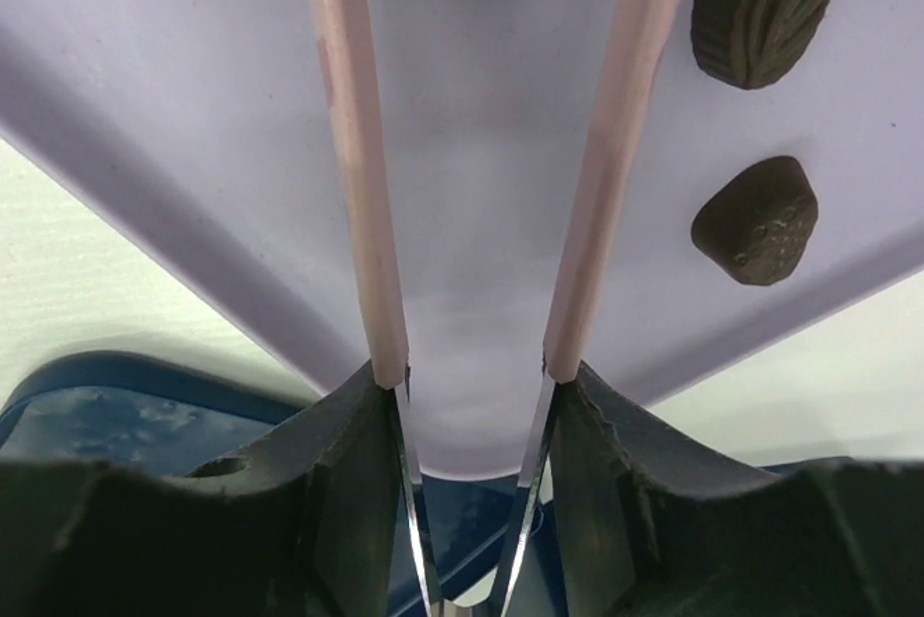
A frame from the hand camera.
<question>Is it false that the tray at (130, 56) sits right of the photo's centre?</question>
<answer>Yes.</answer>
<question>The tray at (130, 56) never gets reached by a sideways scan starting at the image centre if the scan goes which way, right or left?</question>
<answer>Right.</answer>
